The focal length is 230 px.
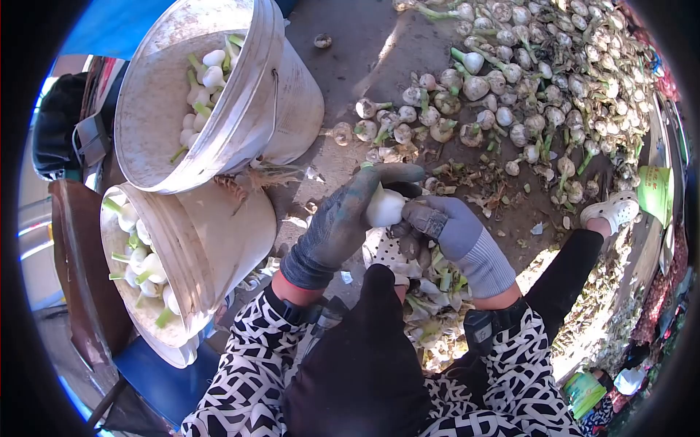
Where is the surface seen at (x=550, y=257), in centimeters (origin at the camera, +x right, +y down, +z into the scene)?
(61.4, 13.7, 52.5)

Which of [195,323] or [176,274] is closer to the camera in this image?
[176,274]

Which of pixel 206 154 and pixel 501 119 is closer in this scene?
pixel 206 154

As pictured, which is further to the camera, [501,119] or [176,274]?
[501,119]

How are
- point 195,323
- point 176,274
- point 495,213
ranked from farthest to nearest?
1. point 495,213
2. point 195,323
3. point 176,274

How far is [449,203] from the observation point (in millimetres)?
241

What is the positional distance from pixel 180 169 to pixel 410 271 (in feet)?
1.54

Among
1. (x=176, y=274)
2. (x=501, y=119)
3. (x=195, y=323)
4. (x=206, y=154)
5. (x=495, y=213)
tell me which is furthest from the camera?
(x=495, y=213)

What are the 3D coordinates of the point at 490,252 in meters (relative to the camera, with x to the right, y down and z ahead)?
(0.144, 0.042, 0.219)

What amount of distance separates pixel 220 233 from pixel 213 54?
1.099ft

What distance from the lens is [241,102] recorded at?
0.575ft

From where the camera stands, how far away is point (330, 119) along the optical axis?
19.67 inches

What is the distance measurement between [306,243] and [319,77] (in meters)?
0.45

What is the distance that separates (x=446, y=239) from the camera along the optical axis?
22.4cm

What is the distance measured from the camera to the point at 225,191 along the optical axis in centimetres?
39.0

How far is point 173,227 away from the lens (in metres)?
0.23

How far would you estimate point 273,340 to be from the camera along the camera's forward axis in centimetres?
26.3

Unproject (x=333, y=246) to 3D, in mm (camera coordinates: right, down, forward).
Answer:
(-26, 31, 214)

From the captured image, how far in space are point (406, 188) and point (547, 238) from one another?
0.59 m

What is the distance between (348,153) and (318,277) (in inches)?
13.33

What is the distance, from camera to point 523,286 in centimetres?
55.4

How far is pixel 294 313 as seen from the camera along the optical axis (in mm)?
259

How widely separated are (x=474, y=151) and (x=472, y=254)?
369mm
